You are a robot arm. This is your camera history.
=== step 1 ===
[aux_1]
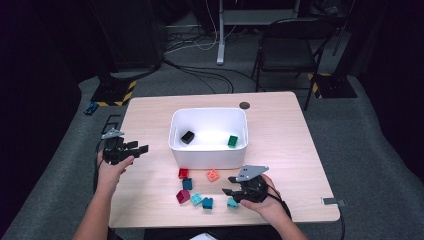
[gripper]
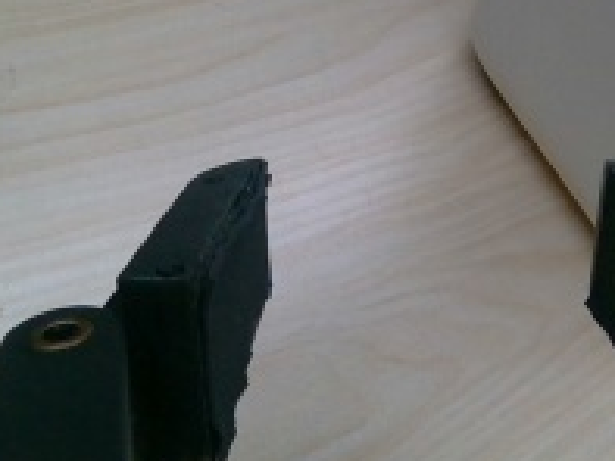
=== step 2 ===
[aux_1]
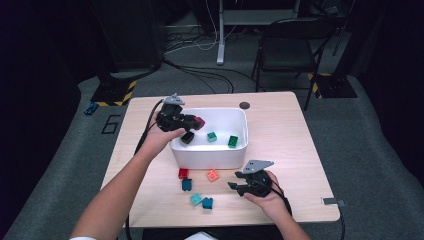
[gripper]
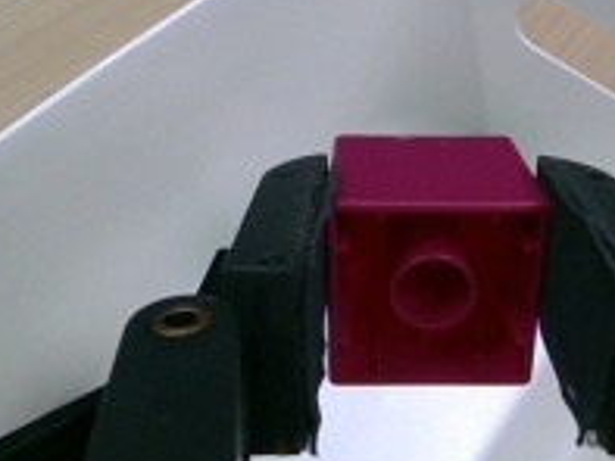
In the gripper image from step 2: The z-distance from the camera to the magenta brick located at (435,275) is 4.0in.
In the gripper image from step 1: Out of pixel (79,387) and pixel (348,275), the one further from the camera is pixel (348,275).
